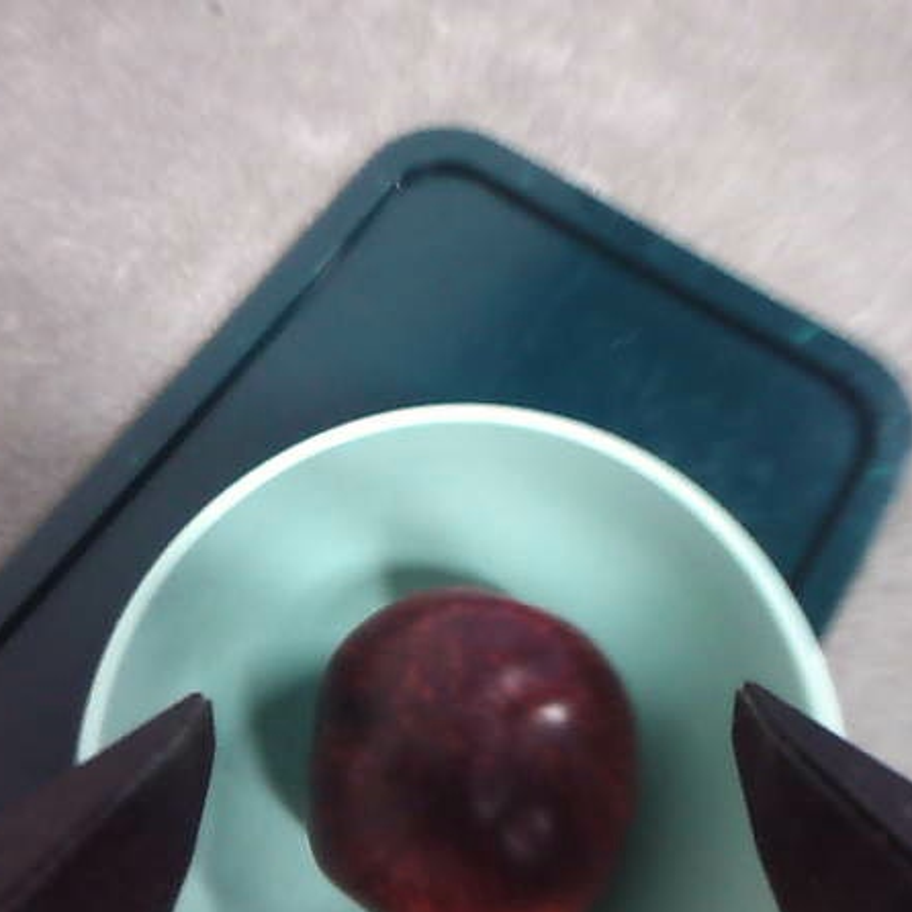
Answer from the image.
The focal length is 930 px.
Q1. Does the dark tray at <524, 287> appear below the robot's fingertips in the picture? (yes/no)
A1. No

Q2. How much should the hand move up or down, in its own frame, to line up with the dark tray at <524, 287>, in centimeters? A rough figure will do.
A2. Up: 4 cm

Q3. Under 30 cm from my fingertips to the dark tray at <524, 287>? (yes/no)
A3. Yes

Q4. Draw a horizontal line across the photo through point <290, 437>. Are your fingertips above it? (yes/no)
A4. No

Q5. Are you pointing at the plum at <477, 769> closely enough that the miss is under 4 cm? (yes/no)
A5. Yes

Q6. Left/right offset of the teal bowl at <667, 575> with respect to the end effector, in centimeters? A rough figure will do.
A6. Right: 4 cm

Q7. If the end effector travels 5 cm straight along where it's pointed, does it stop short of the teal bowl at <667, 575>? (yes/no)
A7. Yes

